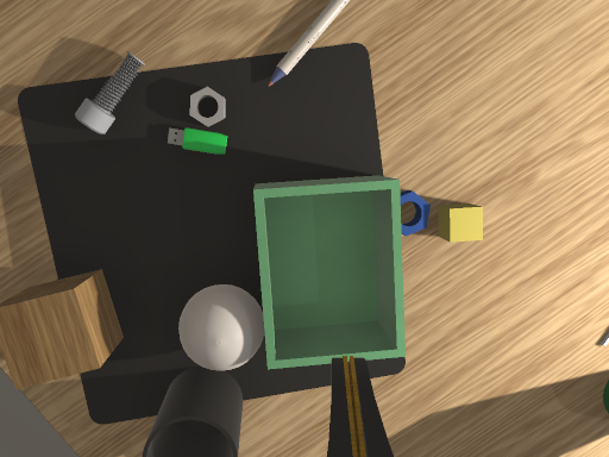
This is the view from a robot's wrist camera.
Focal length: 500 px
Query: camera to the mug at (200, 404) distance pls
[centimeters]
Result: Approx. 36.4 cm
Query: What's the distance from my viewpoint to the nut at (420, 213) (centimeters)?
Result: Approx. 40.9 cm
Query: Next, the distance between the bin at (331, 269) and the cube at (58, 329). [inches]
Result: Approx. 8.3 in
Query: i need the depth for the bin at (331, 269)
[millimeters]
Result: Approx. 421 mm
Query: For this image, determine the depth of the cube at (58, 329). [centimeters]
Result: Approx. 35.3 cm
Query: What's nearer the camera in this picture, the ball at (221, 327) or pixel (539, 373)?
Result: The ball at (221, 327)
